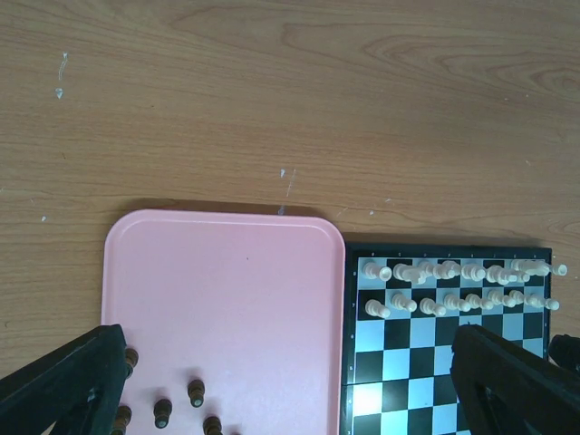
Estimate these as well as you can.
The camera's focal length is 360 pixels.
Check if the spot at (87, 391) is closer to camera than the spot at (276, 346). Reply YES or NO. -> YES
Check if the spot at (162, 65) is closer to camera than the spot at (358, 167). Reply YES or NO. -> YES
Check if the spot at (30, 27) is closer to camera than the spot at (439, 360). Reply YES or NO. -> YES
